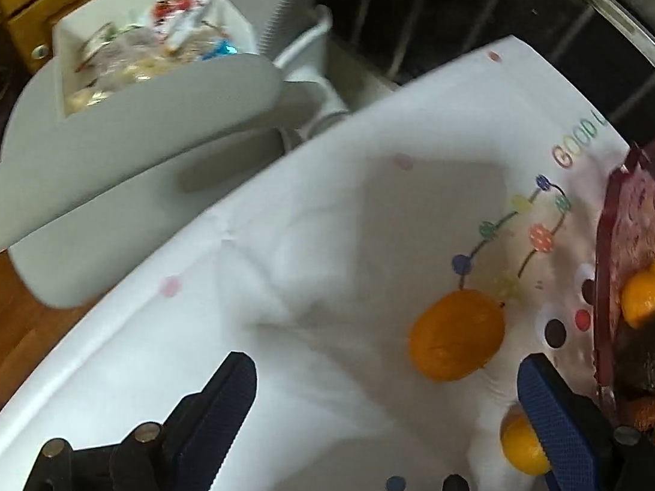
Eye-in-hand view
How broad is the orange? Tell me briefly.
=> I'd put it at 4.6cm.
